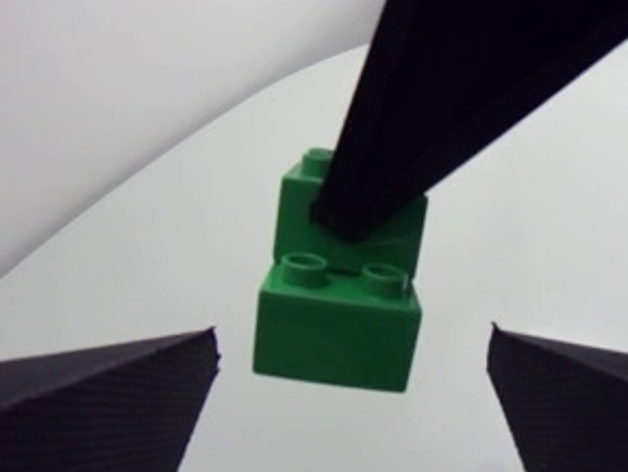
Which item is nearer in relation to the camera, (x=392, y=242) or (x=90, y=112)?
(x=392, y=242)

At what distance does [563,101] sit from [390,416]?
0.442m

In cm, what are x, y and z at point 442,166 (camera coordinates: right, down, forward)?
(2.3, -1.2, 8.5)

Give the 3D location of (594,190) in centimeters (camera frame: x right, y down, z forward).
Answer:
(26.1, -4.1, 40.7)

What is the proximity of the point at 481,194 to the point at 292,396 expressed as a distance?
0.255 m

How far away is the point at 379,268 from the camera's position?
10.4cm

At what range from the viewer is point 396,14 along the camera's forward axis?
76mm

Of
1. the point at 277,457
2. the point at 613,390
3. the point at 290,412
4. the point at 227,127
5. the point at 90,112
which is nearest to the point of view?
the point at 613,390

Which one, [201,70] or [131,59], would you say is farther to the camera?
[201,70]

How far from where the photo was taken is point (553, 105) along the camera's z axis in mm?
532

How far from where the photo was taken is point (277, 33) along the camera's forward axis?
788 mm

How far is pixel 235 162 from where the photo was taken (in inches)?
24.15

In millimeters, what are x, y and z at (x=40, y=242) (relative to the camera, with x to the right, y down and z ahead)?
(-386, 13, 620)

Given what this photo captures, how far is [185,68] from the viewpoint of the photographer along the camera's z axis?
0.694 m

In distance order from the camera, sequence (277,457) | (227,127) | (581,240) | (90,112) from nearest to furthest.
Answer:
(277,457), (581,240), (90,112), (227,127)

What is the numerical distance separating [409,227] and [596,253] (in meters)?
0.327

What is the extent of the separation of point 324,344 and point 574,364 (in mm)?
49

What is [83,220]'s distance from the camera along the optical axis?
61.3cm

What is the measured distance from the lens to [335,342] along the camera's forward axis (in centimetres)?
9.8

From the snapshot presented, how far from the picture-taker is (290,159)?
58.4 centimetres

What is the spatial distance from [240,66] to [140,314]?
47.0cm
